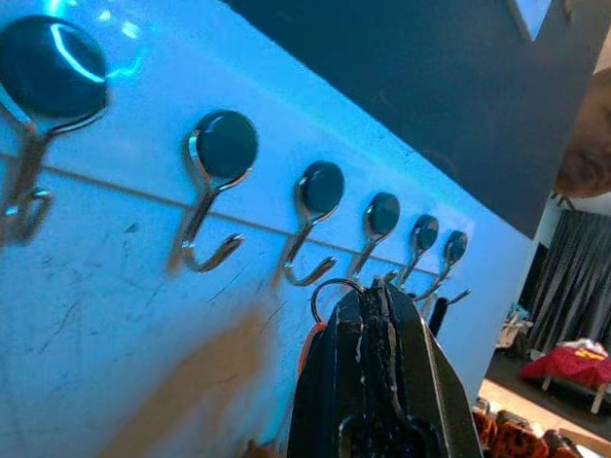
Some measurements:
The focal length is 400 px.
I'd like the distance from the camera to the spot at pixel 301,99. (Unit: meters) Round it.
0.13 meters.
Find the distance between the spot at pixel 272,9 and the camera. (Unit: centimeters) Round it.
11 centimeters.
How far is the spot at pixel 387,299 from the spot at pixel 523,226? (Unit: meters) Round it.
0.30 meters.
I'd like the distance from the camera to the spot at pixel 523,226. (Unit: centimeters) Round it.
34 centimeters.
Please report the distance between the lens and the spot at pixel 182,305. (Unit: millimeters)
117 millimeters.
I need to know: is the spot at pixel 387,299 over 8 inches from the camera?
No.
